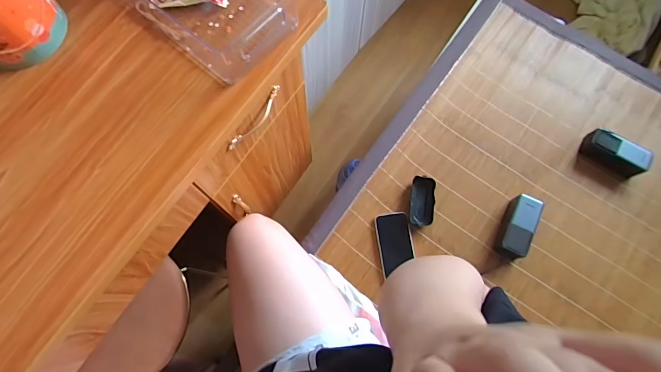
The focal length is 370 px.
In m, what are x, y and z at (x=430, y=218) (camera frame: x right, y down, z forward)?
(0.218, 0.071, 0.805)

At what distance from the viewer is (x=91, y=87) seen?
1.716 feet

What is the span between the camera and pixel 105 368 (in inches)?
26.64

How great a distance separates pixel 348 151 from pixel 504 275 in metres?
0.66

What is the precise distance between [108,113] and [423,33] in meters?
1.23

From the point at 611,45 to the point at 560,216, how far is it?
92.4 centimetres

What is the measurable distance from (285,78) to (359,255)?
39.5cm

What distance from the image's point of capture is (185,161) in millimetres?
491

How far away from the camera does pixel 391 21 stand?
153.7 centimetres

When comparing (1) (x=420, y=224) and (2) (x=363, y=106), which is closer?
(1) (x=420, y=224)

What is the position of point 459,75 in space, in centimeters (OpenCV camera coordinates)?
(32.1, -27.4, 92.0)

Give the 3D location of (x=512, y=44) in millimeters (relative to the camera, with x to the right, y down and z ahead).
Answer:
(458, -356, 931)

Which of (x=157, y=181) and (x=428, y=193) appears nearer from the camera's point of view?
(x=157, y=181)

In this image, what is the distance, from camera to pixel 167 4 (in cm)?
54.7

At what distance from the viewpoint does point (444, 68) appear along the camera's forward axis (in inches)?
36.06

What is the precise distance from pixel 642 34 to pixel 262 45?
4.661 ft

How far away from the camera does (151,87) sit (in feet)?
1.72

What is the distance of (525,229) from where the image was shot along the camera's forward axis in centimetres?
77.4

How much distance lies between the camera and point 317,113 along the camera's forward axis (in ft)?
4.33

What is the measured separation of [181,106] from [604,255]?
3.009 ft

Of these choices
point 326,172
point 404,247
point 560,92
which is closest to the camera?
point 404,247

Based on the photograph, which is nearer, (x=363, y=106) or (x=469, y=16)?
(x=469, y=16)

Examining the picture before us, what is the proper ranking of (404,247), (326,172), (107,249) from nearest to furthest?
(107,249), (404,247), (326,172)
